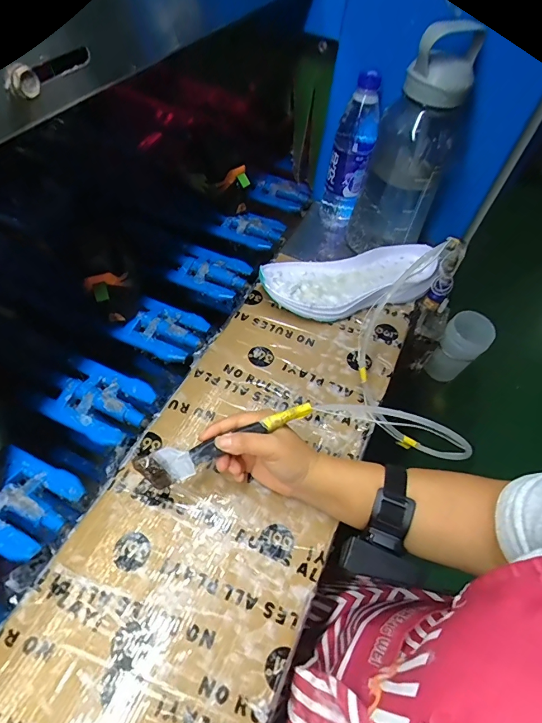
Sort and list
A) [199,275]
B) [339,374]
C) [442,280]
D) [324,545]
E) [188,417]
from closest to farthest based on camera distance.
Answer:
1. [324,545]
2. [188,417]
3. [339,374]
4. [442,280]
5. [199,275]

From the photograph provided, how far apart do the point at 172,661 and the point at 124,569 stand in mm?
88

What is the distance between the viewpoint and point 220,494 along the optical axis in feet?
1.409

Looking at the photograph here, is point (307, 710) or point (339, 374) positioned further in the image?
point (339, 374)

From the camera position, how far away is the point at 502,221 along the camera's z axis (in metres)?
0.709

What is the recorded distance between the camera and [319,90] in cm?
66.4

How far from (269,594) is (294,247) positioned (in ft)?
1.705

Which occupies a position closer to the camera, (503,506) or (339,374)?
(503,506)

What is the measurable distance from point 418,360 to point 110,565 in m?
0.601

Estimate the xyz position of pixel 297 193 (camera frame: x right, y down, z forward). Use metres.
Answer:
(0.056, -0.353, 0.850)

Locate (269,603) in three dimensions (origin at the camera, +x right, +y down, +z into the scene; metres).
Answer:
(-0.002, 0.224, 0.377)

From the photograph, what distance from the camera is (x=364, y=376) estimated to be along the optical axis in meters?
0.494

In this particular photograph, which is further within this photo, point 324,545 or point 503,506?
point 324,545

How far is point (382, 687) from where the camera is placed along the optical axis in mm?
240

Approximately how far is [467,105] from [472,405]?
0.726m

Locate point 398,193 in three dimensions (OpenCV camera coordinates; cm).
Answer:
(18.9, -25.0, 60.3)

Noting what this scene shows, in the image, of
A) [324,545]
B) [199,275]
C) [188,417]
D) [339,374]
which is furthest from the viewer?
[199,275]

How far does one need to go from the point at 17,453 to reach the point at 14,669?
22.3 centimetres

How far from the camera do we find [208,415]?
0.483 metres

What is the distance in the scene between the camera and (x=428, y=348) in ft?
2.385

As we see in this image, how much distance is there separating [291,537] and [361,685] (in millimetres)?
132

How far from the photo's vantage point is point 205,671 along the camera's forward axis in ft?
1.124

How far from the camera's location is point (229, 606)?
37.2 centimetres
